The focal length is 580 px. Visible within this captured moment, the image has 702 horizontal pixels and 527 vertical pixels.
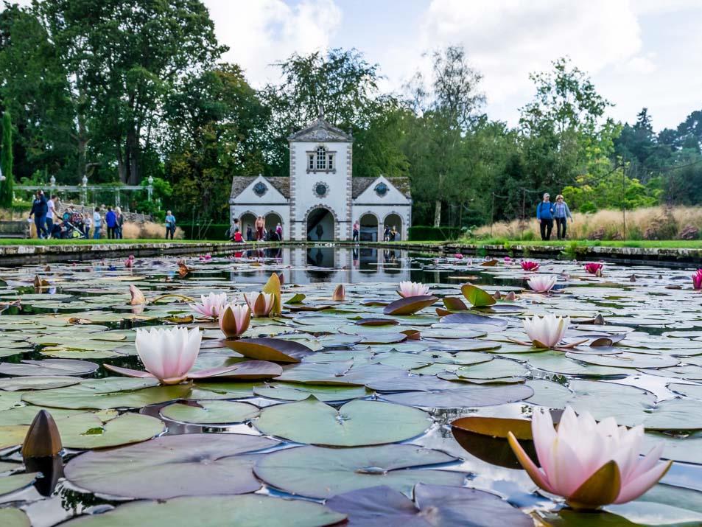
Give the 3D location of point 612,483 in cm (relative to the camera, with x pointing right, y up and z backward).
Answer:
(30, -25, -68)

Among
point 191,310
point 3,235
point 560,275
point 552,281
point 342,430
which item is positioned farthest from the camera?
point 3,235

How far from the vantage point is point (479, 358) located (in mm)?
1787

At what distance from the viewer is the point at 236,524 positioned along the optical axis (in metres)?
0.68

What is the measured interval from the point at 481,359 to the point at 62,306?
223 centimetres

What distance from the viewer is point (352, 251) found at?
17.5 metres

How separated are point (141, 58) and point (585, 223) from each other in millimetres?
25318

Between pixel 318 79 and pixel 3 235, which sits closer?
pixel 3 235

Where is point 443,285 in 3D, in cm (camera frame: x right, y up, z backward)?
(74, -18, -469)

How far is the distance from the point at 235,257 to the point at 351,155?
2505 cm

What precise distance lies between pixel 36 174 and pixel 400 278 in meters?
30.5

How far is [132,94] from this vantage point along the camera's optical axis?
30.8 meters

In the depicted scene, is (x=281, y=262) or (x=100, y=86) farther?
(x=100, y=86)

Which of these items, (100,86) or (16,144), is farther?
(16,144)

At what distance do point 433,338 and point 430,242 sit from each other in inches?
733

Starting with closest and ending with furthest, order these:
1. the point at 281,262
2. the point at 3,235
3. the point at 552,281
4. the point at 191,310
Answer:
the point at 191,310, the point at 552,281, the point at 281,262, the point at 3,235

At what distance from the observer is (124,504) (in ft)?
2.39

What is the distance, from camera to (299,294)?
3177 mm

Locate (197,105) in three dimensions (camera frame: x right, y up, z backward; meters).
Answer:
(-8.89, 9.15, -33.47)

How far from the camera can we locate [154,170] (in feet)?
120

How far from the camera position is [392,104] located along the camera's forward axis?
3940 cm

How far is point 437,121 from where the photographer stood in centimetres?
3411

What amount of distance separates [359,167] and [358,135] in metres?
2.13
